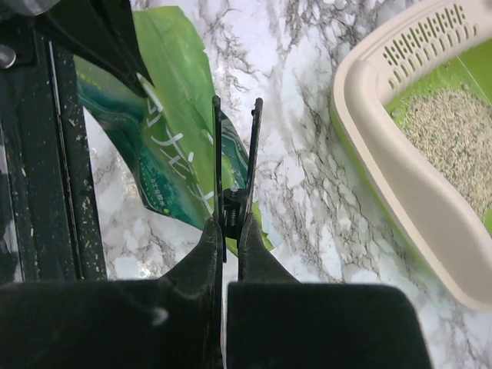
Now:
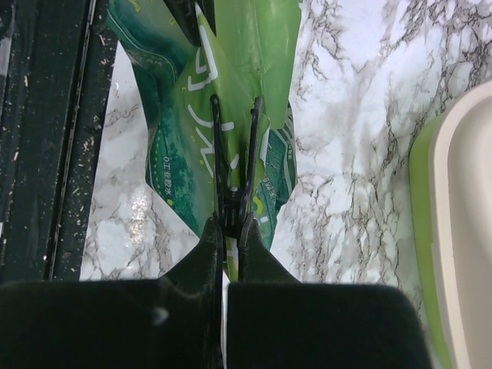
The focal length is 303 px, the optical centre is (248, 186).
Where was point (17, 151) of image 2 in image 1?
[31, 227]
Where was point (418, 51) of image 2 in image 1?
[306, 47]
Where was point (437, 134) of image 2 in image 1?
[333, 96]
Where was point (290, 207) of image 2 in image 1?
[259, 193]
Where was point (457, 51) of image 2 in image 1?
[333, 37]
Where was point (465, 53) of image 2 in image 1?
[340, 37]
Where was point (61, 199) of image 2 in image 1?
[78, 256]
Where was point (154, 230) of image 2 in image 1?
[160, 250]
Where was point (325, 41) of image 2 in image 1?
[237, 64]
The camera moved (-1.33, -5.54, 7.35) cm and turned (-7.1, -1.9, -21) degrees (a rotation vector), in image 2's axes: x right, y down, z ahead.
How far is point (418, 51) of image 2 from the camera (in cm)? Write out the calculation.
Same point in image 1: (306, 47)
Lens distortion: small
With the camera's turn undone = (306, 47) rotated by (7.1, 1.9, 21) degrees = (377, 33)
Disparity in x = 377 - 418 = -41 px
Pixels from centre = 377 - 248 = 129 px
Depth = (focal length * move right - pixels from centre * move ahead) / disparity = (303 * (-1.33) - 129 * 7.35) / (-41) = (-402.99 - 948.15) / (-41) = -1351.14 / (-41) = 33.0 cm
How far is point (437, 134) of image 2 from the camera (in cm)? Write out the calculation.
Same point in image 1: (333, 96)
Lens distortion: small
With the camera's turn undone = (333, 96) rotated by (7.1, 1.9, 21) degrees = (382, 94)
Disparity in x = 382 - 437 = -55 px
Pixels from centre = 382 - 248 = 134 px
Depth = (focal length * move right - pixels from centre * move ahead) / disparity = (303 * (-1.33) - 134 * 7.35) / (-55) = (-402.99 - 984.9) / (-55) = -1387.89 / (-55) = 25.2 cm
